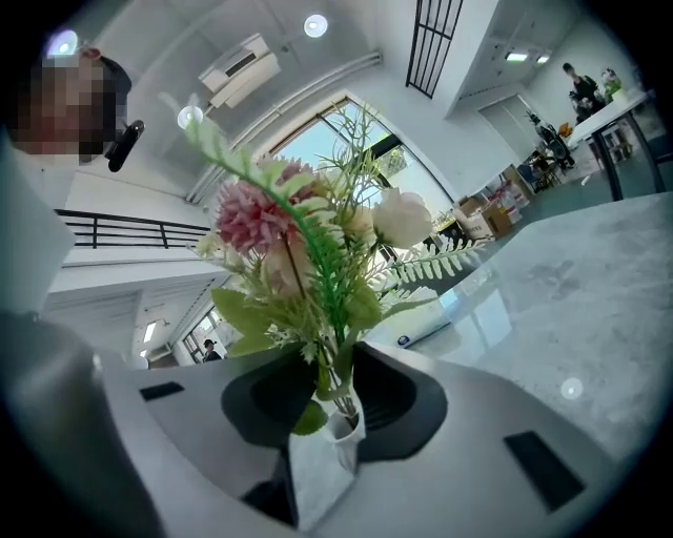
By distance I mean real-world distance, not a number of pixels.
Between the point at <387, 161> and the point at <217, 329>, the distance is 530.2 cm.
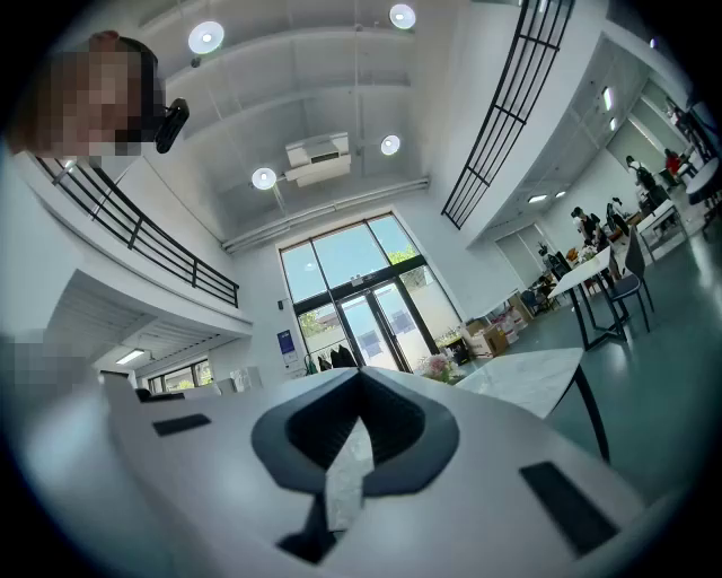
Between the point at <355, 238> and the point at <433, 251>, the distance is 209.8 cm.
